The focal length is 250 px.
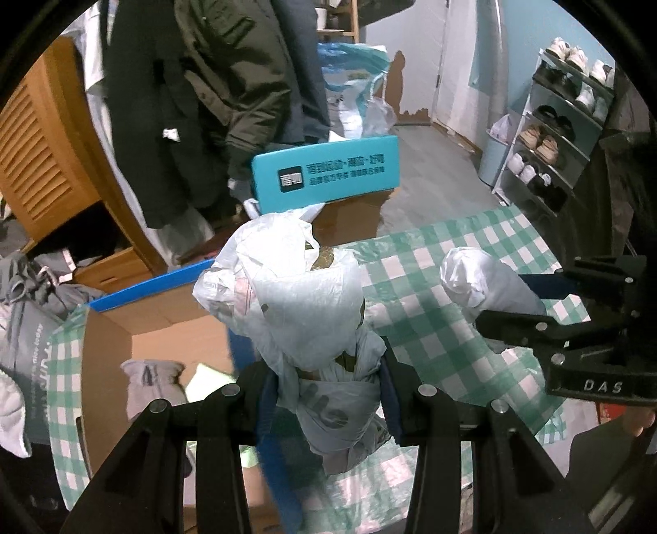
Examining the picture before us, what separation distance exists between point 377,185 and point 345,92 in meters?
0.234

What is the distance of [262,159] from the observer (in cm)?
44.5

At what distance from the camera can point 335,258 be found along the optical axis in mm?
106

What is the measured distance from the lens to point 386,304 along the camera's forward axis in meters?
0.357

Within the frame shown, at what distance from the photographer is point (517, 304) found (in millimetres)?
120

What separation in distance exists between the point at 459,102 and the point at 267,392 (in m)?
1.927

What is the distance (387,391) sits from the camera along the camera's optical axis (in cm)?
8.5

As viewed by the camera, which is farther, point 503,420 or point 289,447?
point 289,447

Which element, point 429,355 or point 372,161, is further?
point 372,161

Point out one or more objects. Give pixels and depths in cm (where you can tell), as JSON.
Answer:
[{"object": "shoe rack", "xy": [561, 136]}, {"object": "grey glove", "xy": [152, 381], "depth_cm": 23.7}, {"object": "teal sign", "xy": [328, 177], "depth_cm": 51.2}]

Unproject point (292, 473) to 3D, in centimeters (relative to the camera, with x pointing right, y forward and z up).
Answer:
(-4.0, 22.2, -22.6)

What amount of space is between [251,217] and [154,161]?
0.259 meters

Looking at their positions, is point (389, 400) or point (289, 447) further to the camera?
point (289, 447)

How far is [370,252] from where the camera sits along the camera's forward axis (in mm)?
391

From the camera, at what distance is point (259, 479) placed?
8.66 inches

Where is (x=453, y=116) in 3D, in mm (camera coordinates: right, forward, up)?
(897, 1361, 1139)

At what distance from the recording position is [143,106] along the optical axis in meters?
0.306

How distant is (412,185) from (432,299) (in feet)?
2.990
